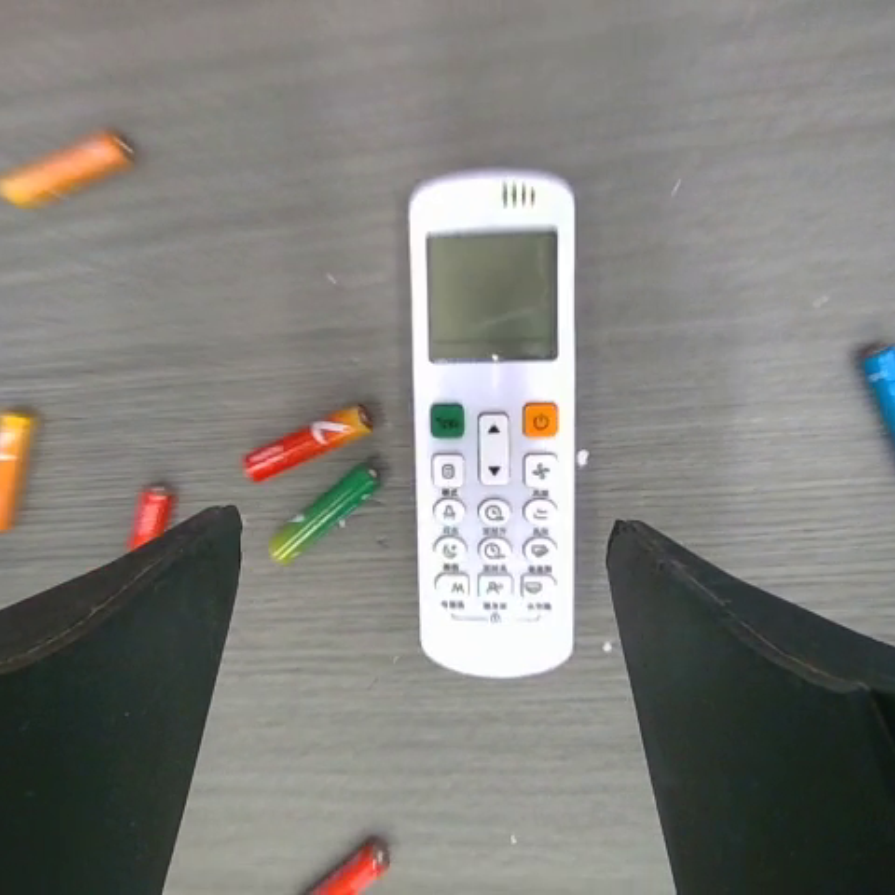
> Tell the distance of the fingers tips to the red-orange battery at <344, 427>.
around 8.3 centimeters
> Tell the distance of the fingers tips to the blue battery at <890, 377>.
around 14.6 centimeters
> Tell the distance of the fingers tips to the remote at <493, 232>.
around 9.4 centimeters
